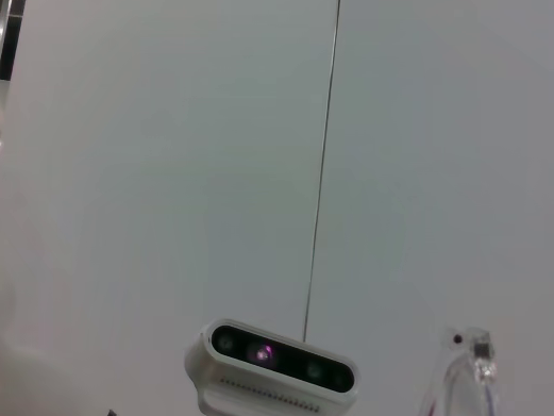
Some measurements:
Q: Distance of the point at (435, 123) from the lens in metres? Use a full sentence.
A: The point at (435, 123) appears at a camera distance of 0.764m.
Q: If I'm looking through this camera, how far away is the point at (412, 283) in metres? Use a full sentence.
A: From the viewpoint of this photo, the point at (412, 283) is 0.753m away.
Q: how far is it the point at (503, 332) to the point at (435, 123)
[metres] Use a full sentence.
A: A straight line from the point at (503, 332) to the point at (435, 123) would be 0.257m long.
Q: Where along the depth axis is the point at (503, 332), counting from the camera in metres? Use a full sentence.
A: From where the picture was taken, the point at (503, 332) is about 0.759m away.
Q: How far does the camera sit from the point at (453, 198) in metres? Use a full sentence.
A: The estimated depth of the point at (453, 198) from the camera is 0.762m.
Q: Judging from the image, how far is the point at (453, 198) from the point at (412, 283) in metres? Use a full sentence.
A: The vector from the point at (453, 198) to the point at (412, 283) has a length of 0.112m.
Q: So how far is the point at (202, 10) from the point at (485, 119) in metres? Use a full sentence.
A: The distance separating the point at (202, 10) and the point at (485, 119) is roughly 0.360m.
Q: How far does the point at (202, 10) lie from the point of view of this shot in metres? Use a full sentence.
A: From where the picture was taken, the point at (202, 10) is about 0.760m away.
